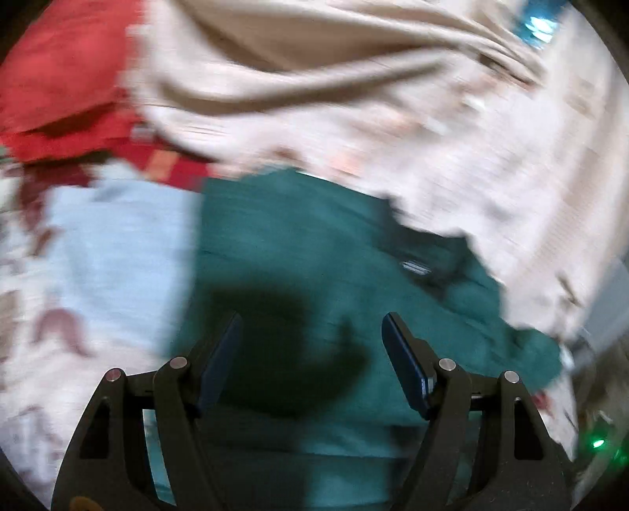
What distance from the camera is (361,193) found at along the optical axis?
25.9 cm

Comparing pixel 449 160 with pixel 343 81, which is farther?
pixel 449 160

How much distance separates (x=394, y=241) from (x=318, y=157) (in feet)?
0.423

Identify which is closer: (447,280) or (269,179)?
(269,179)

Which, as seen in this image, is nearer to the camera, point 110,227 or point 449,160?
point 110,227

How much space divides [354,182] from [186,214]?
18.5 centimetres

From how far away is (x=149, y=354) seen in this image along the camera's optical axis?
15.3cm

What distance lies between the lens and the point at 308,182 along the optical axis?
242 mm

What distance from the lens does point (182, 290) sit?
0.195 metres

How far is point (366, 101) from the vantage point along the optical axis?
0.859 feet

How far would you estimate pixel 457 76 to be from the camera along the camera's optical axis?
221mm

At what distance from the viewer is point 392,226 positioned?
26.6 cm

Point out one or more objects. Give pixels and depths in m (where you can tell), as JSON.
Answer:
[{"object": "jacket", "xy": [298, 243]}, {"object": "red cloth", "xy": [63, 86]}, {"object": "pale blue cloth", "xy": [118, 243], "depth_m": 0.166}]

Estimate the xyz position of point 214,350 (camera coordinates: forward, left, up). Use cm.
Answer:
(8.2, 3.7, -3.5)

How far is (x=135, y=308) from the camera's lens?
160 mm

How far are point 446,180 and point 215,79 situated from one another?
1.112ft

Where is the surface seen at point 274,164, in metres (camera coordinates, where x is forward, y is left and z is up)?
(0.257, 0.042, 0.105)

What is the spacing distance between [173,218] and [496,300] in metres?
0.464
